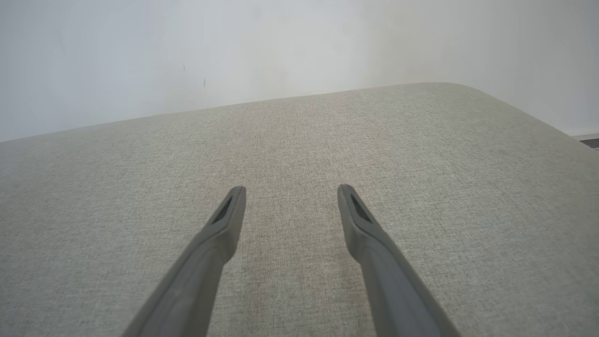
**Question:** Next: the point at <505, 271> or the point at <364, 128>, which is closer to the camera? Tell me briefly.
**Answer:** The point at <505, 271>, by the look of it.

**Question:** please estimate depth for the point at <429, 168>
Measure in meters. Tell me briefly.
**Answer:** 0.190 metres from the camera.

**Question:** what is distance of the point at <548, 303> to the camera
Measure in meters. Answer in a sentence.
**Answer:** I'd estimate 0.109 metres.

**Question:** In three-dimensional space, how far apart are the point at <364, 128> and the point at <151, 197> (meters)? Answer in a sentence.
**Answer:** That's roughly 0.216 metres.

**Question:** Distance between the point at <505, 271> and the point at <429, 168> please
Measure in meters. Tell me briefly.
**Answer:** 0.092 metres

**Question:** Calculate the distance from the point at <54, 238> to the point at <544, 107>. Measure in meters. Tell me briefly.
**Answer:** 0.991 metres or so.

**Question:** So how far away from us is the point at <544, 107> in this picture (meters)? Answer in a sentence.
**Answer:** I'd say 0.591 metres.

